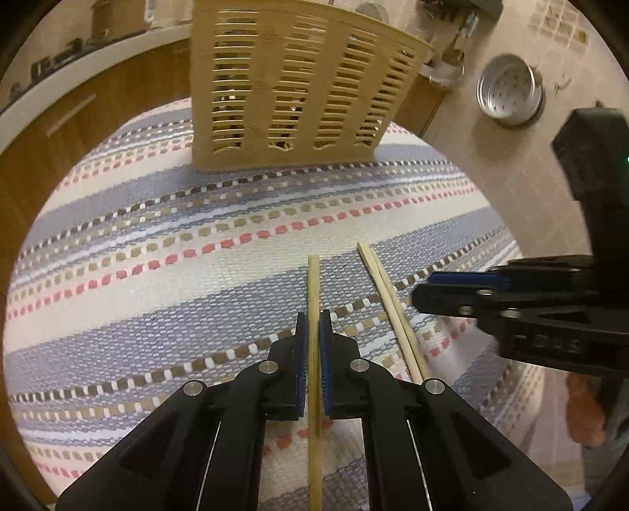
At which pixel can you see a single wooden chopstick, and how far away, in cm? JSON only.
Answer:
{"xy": [313, 275], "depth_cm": 15.6}

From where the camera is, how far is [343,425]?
0.114 m

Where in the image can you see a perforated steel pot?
(511,90)

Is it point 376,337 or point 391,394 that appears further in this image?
point 376,337

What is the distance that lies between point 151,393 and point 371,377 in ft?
0.385

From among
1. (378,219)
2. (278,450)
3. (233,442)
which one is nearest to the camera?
(233,442)

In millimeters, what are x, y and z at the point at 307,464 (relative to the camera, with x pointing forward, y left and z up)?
(98, 4, -112)

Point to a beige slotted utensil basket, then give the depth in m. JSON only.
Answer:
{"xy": [291, 90], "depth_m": 0.143}

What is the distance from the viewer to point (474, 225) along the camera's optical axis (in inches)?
9.74

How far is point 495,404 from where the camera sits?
0.136 m

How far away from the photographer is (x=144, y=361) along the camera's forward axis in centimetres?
10.4

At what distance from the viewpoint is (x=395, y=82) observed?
0.157m

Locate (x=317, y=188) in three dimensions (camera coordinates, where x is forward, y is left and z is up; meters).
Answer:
(0.203, -0.003, 0.062)

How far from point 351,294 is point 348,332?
2.7cm

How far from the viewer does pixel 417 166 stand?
0.274 metres

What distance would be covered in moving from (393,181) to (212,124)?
18.7 centimetres

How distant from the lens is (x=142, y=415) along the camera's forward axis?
0.286 feet

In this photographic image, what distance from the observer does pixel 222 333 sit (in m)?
0.126

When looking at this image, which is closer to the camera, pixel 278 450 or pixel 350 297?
pixel 278 450

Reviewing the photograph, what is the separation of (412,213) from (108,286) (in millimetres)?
263
